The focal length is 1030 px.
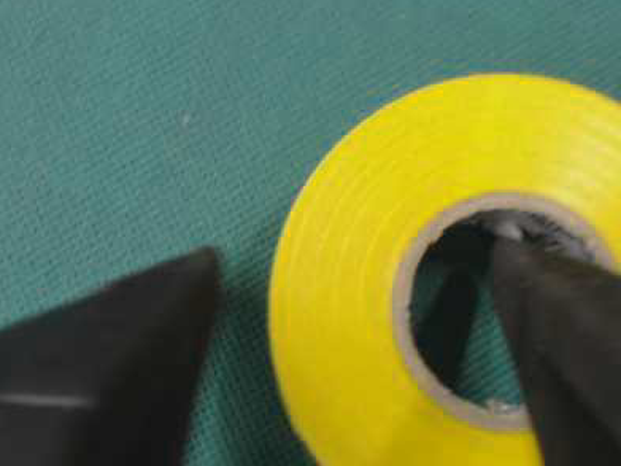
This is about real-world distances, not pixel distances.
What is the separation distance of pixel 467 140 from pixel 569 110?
1.6cm

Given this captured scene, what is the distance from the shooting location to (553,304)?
0.118 m

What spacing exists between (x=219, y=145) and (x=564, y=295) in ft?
0.252

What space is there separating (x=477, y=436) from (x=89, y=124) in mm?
82

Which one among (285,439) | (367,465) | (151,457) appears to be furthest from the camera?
(285,439)

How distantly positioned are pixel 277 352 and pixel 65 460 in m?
0.067

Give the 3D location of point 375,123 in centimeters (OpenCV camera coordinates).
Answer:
(1.0, -1.7, 15.6)

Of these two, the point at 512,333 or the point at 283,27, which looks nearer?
the point at 512,333

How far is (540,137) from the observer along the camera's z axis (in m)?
0.157

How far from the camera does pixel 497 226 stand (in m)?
0.167

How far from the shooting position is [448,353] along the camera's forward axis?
17.2cm

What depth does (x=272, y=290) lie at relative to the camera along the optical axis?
0.153 metres

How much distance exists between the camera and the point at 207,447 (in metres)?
0.171

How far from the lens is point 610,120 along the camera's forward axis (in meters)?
0.158

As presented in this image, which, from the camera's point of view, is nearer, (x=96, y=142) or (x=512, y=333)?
(x=512, y=333)

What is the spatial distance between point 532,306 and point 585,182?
1.46 inches

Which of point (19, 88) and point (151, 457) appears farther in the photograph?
point (19, 88)

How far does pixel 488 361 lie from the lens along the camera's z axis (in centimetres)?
17.3

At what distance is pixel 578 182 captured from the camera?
6.18 inches

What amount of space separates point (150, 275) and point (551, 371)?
1.99 inches

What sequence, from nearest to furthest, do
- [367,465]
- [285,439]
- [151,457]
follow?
1. [151,457]
2. [367,465]
3. [285,439]

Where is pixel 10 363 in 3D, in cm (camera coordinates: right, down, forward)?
(-2.8, 1.2, 9.7)

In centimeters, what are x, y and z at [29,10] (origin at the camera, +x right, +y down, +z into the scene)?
(-4.8, -3.8, 17.7)
